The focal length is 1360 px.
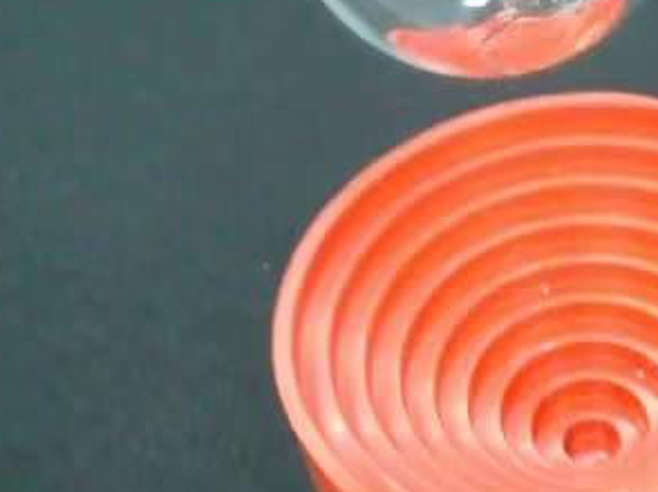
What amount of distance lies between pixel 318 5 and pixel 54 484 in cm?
14.7

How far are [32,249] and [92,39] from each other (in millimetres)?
72

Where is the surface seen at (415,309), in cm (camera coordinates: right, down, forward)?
(1.5, 1.1, 23.7)

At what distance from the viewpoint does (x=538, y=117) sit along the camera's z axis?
0.244 metres

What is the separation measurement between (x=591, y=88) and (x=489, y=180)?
0.085 meters

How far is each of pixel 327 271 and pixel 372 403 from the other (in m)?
0.024

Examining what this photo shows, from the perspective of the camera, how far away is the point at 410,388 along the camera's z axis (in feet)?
0.758

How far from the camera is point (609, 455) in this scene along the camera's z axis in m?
0.242

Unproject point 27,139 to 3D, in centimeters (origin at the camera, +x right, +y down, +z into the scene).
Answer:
(-7.4, -2.6, 34.2)

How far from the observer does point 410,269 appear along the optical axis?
0.240m

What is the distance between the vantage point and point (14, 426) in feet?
0.934

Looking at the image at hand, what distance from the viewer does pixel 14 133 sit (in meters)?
0.344

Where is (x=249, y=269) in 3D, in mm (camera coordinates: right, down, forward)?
(-17, 5, 301)

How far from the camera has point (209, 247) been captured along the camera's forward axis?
1.008ft

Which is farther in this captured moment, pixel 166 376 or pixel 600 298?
pixel 166 376

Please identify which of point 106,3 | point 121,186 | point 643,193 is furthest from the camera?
point 106,3

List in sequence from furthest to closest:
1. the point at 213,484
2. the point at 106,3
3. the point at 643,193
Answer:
the point at 106,3 > the point at 213,484 > the point at 643,193

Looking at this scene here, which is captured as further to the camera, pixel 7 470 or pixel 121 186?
pixel 121 186

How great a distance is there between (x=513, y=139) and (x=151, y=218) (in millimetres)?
104

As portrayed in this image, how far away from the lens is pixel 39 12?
37.5 centimetres

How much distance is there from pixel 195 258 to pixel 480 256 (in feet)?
0.275

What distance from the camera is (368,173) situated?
0.240 meters

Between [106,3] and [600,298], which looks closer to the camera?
[600,298]
